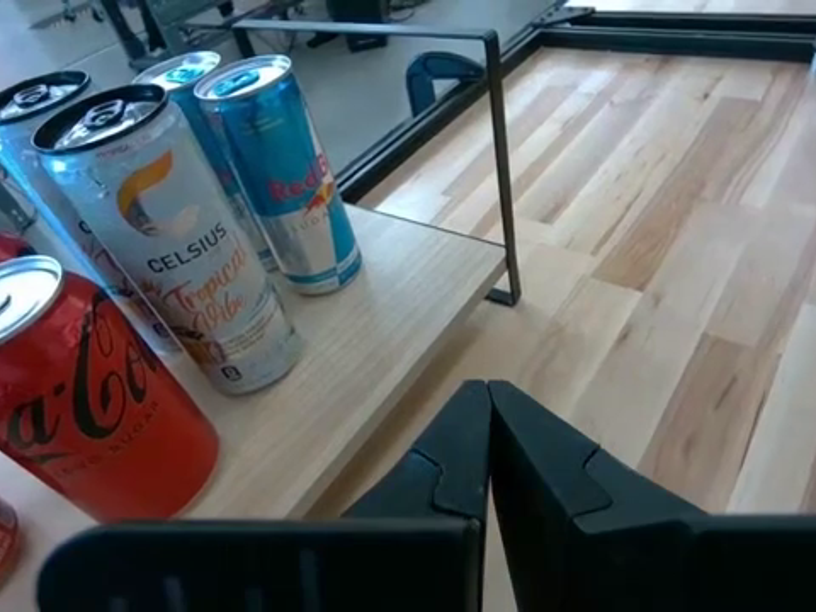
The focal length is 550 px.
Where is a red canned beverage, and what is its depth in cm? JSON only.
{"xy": [45, 373], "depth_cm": 19.0}
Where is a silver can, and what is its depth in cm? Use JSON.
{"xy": [123, 158], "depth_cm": 20.7}
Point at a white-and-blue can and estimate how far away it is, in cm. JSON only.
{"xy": [249, 94], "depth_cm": 26.9}
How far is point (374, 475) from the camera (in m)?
0.309
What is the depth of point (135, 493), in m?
0.236
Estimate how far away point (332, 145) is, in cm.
267.0
